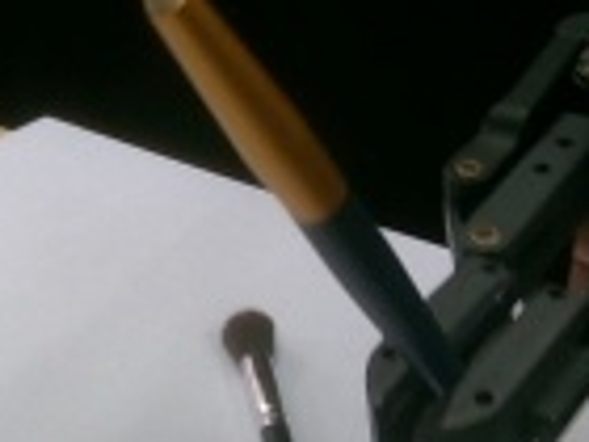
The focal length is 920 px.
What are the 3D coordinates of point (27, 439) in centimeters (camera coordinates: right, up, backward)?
(-10.6, -8.7, -34.7)

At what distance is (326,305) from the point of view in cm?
47.5

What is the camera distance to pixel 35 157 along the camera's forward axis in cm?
58.0

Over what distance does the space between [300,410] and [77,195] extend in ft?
0.72

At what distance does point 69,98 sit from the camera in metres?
1.35

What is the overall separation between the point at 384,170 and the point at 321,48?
0.530 feet

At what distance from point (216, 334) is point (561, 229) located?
0.844 ft

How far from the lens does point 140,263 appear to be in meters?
0.48

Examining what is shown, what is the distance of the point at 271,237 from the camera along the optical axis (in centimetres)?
53.1

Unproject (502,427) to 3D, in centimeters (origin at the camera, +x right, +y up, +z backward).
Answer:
(3.1, -3.2, -14.7)

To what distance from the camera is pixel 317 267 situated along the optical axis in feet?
1.67

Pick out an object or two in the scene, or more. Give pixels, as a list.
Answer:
- brush (262, 124)

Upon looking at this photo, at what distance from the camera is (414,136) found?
108.5 cm

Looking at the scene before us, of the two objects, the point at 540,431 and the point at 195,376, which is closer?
the point at 540,431

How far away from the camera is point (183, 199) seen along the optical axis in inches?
21.98

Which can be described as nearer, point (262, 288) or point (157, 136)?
point (262, 288)

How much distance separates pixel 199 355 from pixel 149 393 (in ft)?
0.13

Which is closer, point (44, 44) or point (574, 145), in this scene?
point (574, 145)
